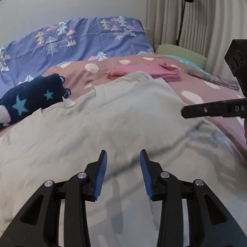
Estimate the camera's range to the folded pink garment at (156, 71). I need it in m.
0.333

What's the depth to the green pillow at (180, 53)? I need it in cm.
86.0

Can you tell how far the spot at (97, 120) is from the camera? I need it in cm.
20.7

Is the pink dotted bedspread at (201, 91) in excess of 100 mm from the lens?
Yes

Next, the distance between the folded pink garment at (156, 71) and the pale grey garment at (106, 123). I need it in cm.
24.7

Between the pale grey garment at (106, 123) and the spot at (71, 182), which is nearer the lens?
spot at (71, 182)

